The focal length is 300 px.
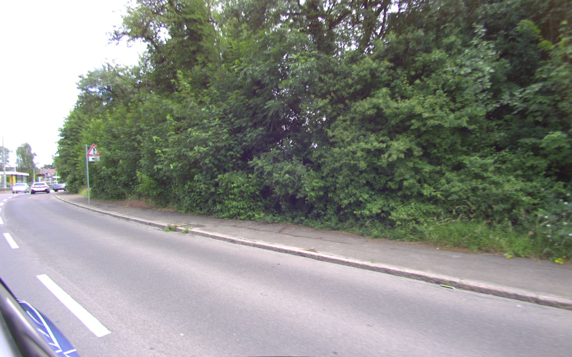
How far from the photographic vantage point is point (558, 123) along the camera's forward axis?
6.89 metres

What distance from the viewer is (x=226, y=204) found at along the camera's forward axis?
10.4m

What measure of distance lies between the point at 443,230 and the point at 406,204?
1066mm

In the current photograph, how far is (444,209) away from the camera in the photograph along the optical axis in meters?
6.48

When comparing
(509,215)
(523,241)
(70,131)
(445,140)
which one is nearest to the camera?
(523,241)

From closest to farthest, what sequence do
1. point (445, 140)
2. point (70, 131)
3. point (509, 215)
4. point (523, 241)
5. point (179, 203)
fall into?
point (523, 241) → point (509, 215) → point (445, 140) → point (179, 203) → point (70, 131)

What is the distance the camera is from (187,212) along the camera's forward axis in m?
12.1

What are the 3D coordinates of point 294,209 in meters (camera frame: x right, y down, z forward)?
(0.41, 0.99, 9.32)

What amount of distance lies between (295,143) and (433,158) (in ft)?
13.4

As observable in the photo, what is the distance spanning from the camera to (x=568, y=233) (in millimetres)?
4813

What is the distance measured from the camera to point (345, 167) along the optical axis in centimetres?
760

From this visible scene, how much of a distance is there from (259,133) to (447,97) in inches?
217

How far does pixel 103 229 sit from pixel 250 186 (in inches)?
187

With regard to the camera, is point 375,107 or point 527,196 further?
point 375,107

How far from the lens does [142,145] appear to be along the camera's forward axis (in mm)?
14890

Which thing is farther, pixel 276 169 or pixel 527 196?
pixel 276 169

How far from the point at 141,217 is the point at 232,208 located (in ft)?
13.4

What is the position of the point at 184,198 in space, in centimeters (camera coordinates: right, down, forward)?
(-399, 85, 1223)

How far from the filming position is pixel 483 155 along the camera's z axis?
5862 millimetres

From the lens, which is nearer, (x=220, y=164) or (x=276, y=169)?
(x=276, y=169)

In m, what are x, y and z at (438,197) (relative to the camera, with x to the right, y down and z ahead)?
(3.60, 0.46, 6.80)

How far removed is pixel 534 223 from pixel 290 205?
19.4ft

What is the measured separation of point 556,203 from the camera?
5.32 m
